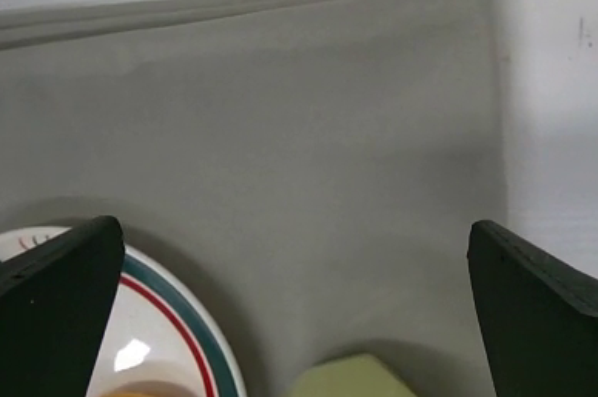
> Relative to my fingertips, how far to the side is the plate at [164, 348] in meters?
left by 0.074m
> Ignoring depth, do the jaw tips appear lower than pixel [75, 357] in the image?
no
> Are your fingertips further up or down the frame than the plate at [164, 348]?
up
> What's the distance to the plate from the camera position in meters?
about 0.317m
